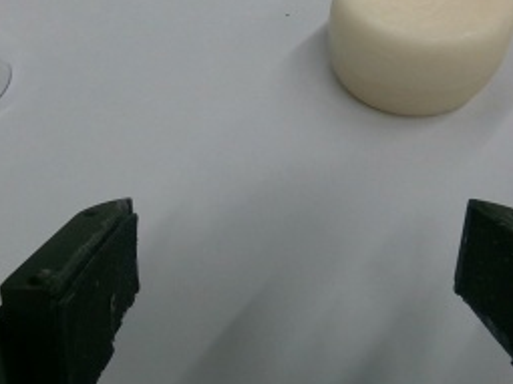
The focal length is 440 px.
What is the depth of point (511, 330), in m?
0.080
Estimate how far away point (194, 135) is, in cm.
17.6
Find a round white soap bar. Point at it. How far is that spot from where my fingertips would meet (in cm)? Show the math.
Where the fingertips would meet: pixel (296, 226), depth ≈ 11.4 cm
Round white soap bar: pixel (423, 9), depth ≈ 14.6 cm
Forward = object depth − fingertip depth = 14.6 − 11.4 = 3.2 cm
Right of the fingertips ≈ 4.5 cm
Down from the fingertips ≈ -7.1 cm
Total distance = √(forward² + right² + down²) = √(3.2² + 4.5² + (-7.1)²) = 9.0 cm
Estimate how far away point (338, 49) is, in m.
0.157
